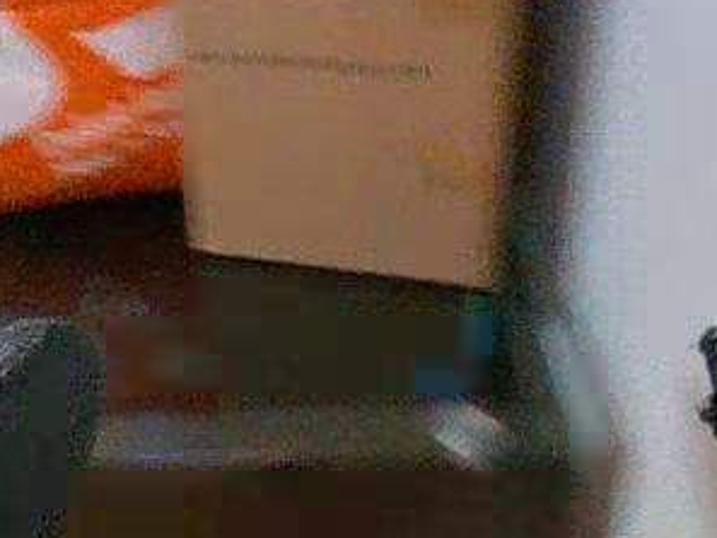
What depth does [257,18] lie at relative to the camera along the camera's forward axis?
468mm

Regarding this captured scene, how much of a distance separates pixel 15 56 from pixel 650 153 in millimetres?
338

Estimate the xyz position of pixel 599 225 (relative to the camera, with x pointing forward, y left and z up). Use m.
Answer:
(0.467, -0.115, 0.021)

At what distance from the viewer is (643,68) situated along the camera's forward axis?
405mm

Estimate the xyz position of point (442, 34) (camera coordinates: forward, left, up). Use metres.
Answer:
(0.448, -0.038, 0.107)

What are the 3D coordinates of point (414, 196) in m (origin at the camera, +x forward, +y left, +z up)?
(0.499, -0.028, 0.037)

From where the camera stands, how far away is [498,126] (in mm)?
468

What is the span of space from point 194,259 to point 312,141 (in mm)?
109

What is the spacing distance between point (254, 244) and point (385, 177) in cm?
9.1

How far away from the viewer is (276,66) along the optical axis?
1.572 feet

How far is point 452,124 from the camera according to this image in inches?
18.57

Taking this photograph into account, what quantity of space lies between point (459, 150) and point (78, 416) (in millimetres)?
397

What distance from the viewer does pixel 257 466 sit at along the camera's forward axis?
0.426 m

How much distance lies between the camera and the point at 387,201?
1.657 ft

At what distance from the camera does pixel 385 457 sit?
16.93 inches

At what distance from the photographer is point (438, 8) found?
1.451 feet
